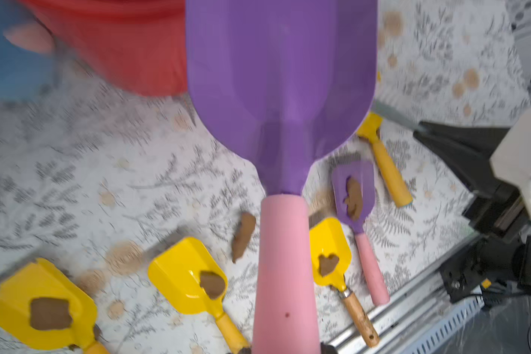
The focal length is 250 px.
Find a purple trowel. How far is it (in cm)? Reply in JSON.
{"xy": [360, 169], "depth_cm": 37.1}
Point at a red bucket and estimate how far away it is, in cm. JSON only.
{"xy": [142, 11], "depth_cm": 13.5}
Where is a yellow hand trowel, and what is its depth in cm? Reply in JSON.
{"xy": [40, 283], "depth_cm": 25.8}
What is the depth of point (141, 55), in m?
0.193
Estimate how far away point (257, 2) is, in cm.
10.0
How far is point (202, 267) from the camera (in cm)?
31.2
